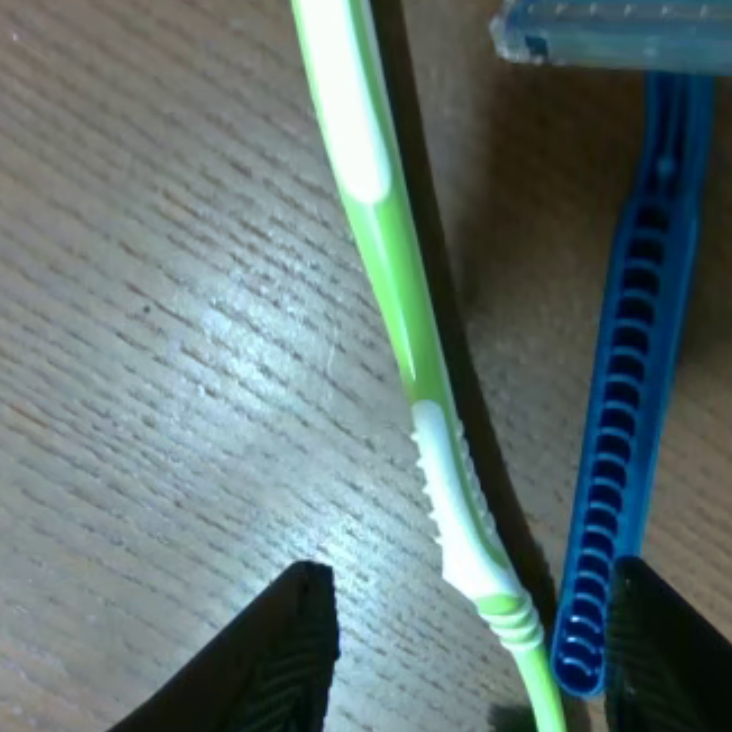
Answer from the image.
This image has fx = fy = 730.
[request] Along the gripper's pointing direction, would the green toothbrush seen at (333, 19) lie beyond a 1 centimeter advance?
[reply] Yep
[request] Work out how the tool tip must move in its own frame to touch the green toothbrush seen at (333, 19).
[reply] In the end effector's own frame, reaching the green toothbrush seen at (333, 19) takes a move of 0.014 meters to the left, 0.068 meters up and 0.030 meters forward.
